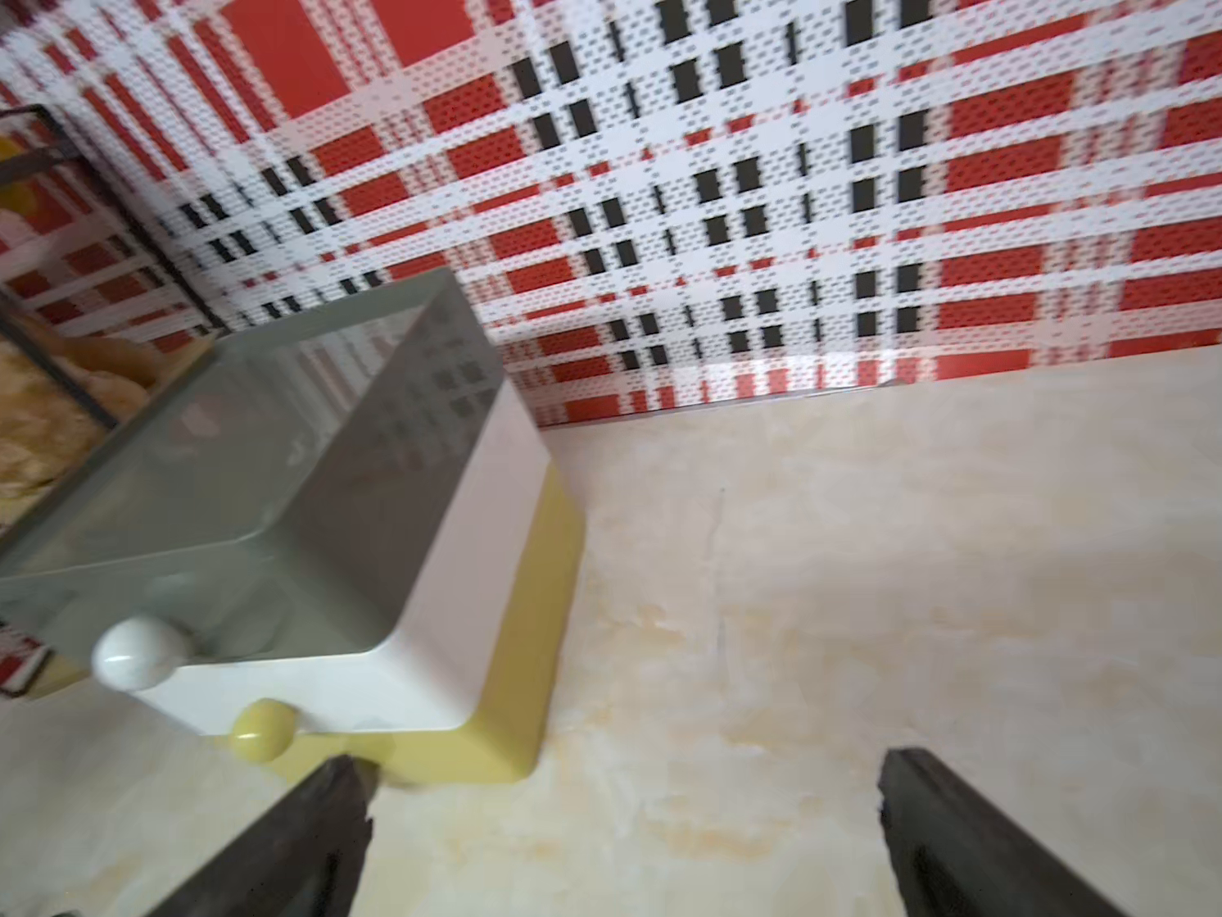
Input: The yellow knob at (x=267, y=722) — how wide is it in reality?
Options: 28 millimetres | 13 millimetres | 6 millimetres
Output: 28 millimetres
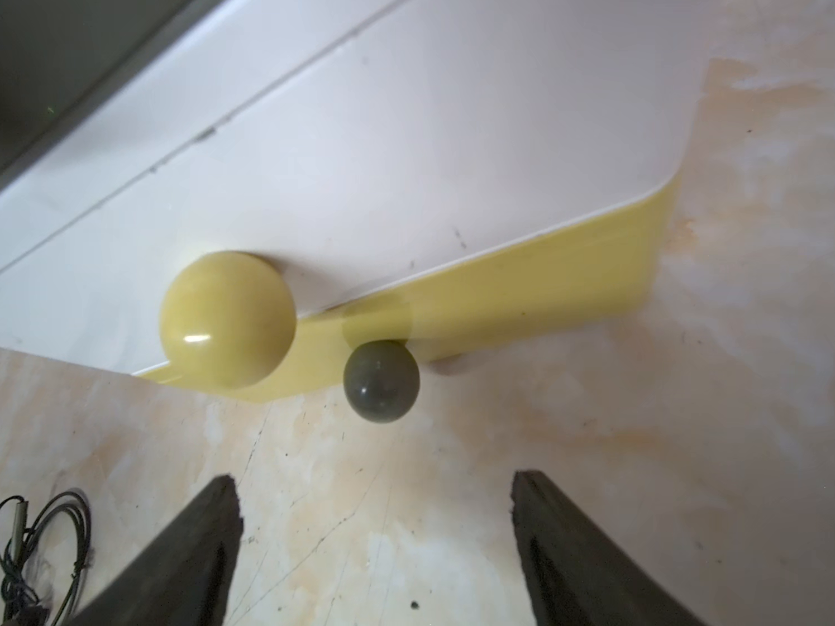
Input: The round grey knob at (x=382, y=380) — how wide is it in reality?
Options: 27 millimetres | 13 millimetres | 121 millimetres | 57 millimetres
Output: 27 millimetres
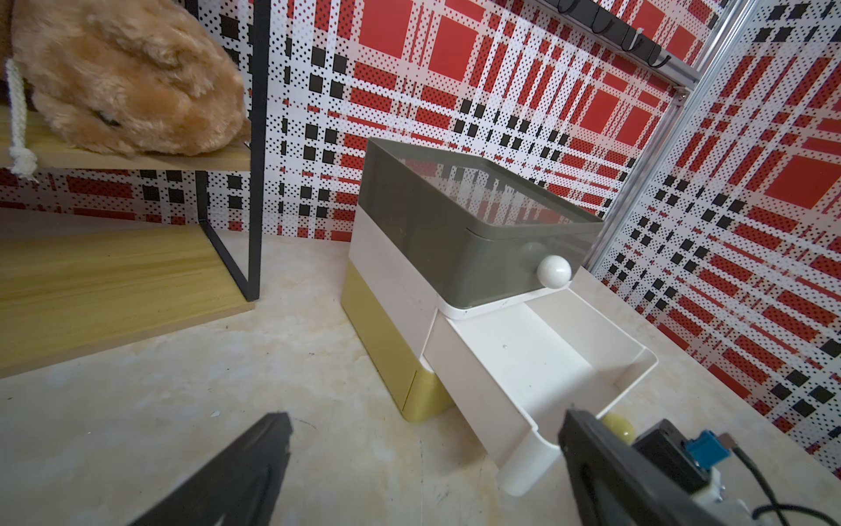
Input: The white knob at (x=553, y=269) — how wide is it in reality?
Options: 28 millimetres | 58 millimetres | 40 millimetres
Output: 28 millimetres
